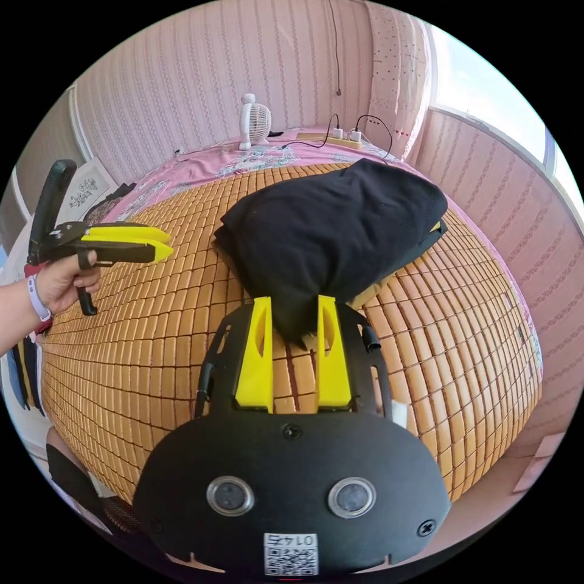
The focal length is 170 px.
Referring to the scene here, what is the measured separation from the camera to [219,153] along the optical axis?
1.997 feet

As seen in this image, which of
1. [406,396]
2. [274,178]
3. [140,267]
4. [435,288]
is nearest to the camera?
[406,396]

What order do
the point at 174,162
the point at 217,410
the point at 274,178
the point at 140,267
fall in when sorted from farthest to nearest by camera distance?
the point at 174,162 > the point at 274,178 > the point at 140,267 > the point at 217,410

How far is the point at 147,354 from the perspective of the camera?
16.6cm

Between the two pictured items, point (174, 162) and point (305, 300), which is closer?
point (305, 300)

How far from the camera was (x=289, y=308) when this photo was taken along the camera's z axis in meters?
0.151

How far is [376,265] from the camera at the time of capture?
162 millimetres

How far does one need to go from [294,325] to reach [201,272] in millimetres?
165

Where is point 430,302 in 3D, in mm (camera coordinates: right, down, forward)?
(175, 8, 176)

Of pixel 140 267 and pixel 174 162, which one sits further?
pixel 174 162

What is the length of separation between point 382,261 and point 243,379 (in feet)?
0.548

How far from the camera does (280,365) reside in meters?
0.155

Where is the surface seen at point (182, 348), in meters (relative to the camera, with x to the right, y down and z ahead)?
(-0.128, 0.060, 0.168)

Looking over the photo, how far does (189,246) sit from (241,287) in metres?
0.153

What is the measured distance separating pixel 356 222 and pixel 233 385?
183mm

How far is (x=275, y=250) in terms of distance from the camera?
0.156 m

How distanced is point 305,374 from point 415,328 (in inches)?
5.18

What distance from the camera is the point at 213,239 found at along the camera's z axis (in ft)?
0.854

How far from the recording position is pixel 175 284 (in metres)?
0.221

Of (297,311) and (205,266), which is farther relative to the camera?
(205,266)

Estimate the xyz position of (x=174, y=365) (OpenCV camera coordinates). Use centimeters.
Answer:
(-13.6, 7.9, 15.9)

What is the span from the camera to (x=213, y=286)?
0.692 feet

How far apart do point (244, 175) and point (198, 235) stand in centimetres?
26.7
